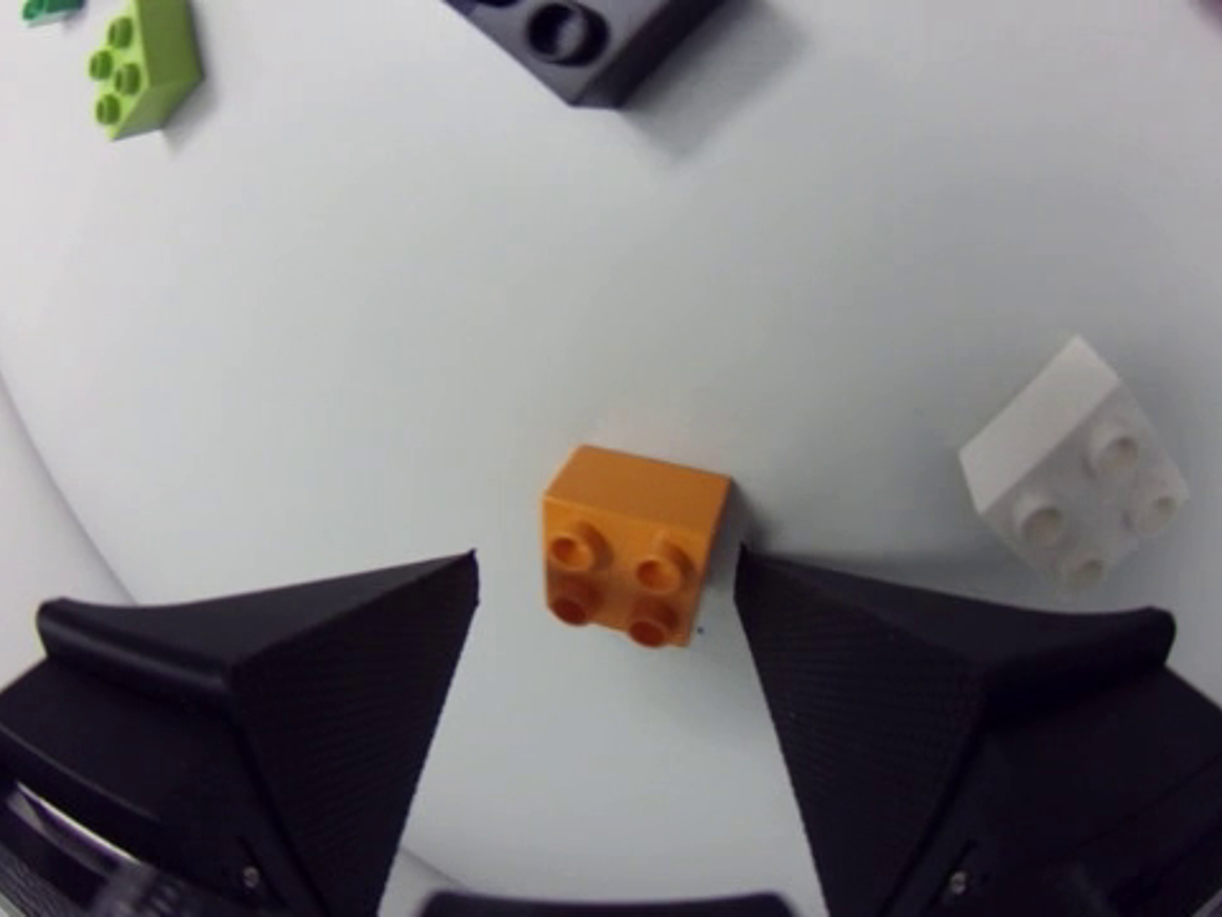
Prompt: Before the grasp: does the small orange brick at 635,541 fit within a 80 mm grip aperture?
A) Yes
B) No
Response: A

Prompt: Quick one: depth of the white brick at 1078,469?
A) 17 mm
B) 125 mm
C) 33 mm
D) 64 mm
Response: D

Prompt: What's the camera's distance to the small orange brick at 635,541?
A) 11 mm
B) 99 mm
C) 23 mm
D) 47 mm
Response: B

